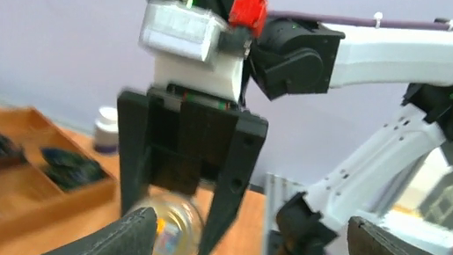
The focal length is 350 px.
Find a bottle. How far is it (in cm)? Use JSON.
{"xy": [106, 131], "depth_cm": 64.8}
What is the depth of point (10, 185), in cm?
50.8
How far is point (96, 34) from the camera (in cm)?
70.4
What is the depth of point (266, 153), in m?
0.819
